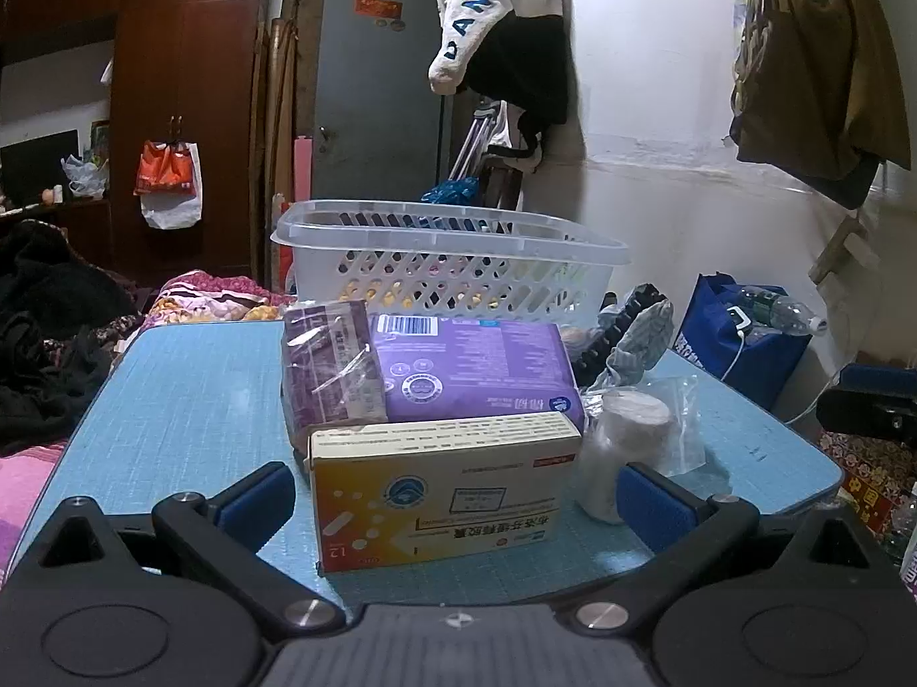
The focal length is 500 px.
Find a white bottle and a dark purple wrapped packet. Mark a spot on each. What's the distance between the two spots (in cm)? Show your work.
White bottle: pixel (615, 447), depth ~ 24.3 cm
Dark purple wrapped packet: pixel (332, 370), depth ~ 21.8 cm
Gap across the image ~ 14.4 cm
Depth gap = 24.3 - 21.8 = 2.5 cm
Total distance = sqrt(gap across the image**2 + depth gap**2) = sqrt(14.4**2 + 2.5**2) = 14.6 cm
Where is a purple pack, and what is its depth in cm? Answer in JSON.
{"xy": [482, 370], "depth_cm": 26.2}
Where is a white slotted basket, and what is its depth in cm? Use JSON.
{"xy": [449, 255], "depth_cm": 34.4}
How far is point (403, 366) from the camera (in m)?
0.260
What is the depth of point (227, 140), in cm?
208.4
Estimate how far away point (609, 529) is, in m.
0.258
